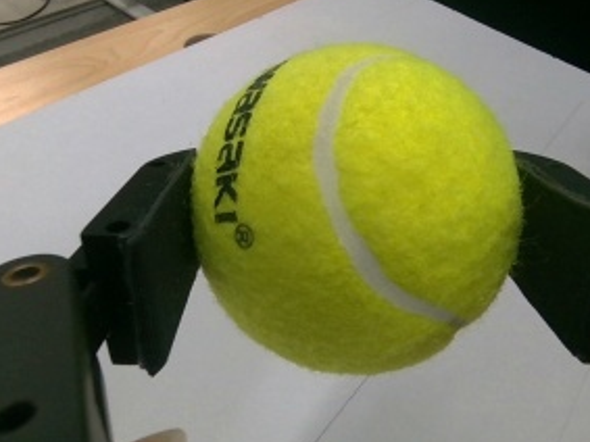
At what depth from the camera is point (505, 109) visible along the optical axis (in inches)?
15.90

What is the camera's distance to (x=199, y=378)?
223 mm

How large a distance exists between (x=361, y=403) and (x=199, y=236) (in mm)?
162

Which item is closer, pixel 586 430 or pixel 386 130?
pixel 386 130

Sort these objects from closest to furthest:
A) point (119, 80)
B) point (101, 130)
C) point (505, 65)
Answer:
point (101, 130) → point (119, 80) → point (505, 65)

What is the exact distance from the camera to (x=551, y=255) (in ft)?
0.288

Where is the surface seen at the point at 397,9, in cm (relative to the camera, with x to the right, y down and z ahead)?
(11.8, -24.3, 51.0)

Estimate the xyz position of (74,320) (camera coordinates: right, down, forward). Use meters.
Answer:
(-0.031, 0.014, 0.064)

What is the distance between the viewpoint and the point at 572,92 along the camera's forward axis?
1.411 feet

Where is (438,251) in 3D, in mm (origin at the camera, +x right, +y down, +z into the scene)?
(24, 5, 75)

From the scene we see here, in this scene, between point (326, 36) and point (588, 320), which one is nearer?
point (588, 320)

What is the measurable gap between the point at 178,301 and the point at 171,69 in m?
0.343

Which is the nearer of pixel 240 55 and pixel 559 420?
pixel 559 420

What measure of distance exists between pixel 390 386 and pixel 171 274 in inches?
6.82

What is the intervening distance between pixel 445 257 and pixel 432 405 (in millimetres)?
177

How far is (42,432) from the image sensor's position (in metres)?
0.049

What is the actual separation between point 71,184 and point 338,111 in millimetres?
270

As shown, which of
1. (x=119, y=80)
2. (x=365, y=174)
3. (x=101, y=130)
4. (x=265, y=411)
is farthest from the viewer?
(x=119, y=80)

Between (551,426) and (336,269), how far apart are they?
0.213m

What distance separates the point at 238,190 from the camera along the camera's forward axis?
82mm

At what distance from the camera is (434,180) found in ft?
0.243

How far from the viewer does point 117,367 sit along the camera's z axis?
22.5 cm

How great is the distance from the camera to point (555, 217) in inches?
3.37
